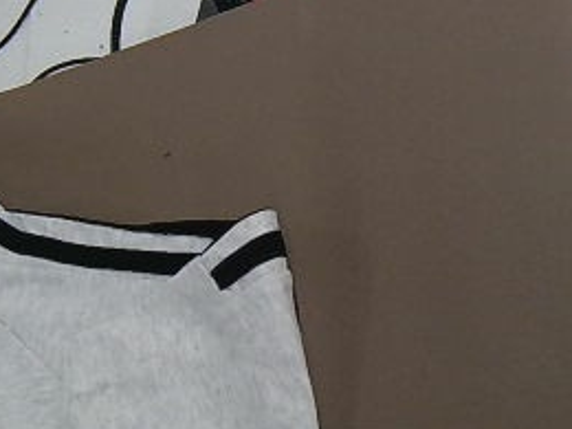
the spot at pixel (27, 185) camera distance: 557 millimetres
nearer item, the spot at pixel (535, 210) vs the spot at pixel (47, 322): the spot at pixel (535, 210)
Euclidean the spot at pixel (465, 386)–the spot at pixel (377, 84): 162 millimetres
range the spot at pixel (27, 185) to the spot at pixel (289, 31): 162 millimetres
